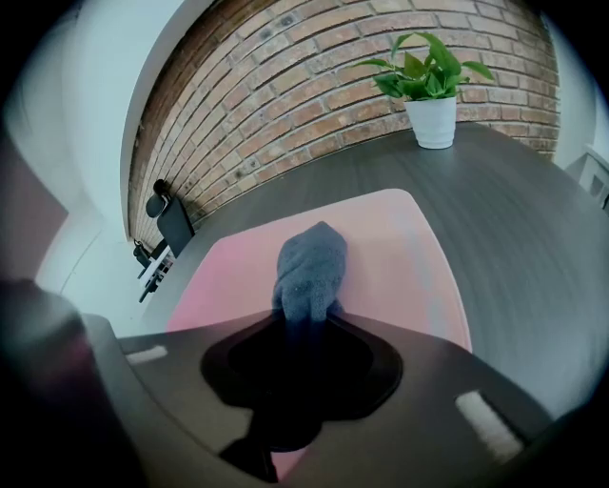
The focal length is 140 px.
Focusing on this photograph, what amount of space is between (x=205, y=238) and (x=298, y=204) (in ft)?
1.330

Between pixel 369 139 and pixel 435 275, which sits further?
pixel 369 139

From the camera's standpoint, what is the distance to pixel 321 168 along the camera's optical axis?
0.373m

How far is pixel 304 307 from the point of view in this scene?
94mm

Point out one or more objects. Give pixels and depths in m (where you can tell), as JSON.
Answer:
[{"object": "blue-grey cloth", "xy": [310, 262], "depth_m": 0.114}, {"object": "plant", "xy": [424, 67]}, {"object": "white pot", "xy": [434, 121]}]

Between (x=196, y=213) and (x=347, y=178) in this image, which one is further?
(x=196, y=213)

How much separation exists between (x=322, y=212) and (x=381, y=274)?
0.444 ft

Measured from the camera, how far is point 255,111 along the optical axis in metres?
0.376

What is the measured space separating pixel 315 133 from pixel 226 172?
423 millimetres

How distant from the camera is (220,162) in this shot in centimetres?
54.4

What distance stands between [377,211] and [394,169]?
4.71 inches

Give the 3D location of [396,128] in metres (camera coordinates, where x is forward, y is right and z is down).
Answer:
(0.327, 0.279, -0.331)

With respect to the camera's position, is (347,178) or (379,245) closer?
(379,245)

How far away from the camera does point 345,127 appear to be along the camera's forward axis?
368 mm

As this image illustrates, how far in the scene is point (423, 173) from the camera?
17.3cm

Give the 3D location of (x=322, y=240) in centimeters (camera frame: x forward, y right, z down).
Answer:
(13.0, 1.7, 0.2)

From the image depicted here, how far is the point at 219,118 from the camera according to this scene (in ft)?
1.314

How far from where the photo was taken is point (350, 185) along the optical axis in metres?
0.242
